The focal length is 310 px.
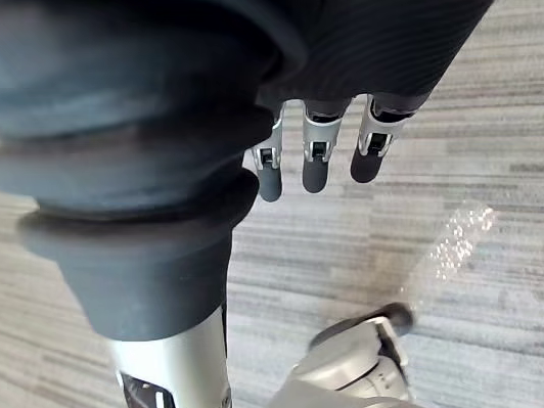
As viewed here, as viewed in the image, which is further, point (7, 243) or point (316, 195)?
point (7, 243)

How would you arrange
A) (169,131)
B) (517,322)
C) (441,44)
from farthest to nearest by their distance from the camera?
(517,322)
(441,44)
(169,131)

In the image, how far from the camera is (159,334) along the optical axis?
6.9 cm

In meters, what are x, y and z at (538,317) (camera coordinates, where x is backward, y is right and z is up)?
(-0.463, 0.418, -0.178)

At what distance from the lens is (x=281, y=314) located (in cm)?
59.3

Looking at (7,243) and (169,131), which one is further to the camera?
(7,243)

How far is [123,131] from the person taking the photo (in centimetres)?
4.8

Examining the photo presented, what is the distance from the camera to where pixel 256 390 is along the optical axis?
58.1 centimetres

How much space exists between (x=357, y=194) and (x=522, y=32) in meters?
0.408

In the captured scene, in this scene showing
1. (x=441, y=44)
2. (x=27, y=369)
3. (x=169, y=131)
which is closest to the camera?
(x=169, y=131)

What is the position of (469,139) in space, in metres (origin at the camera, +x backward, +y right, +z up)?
(-0.539, 0.351, 0.114)

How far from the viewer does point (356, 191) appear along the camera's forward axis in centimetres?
58.7

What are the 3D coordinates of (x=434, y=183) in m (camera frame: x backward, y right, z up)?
(-0.546, 0.291, 0.036)

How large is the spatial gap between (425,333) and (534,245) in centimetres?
22.4

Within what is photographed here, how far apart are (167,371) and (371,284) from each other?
1.733 feet

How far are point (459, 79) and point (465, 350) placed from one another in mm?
476

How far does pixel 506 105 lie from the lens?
53.0 cm

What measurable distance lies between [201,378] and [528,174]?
2.037 ft

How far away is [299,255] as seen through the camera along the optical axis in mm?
603

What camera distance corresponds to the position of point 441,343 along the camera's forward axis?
1.637 ft

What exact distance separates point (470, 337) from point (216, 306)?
1.861ft

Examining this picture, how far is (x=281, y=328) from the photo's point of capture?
0.587 meters

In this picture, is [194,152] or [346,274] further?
[346,274]
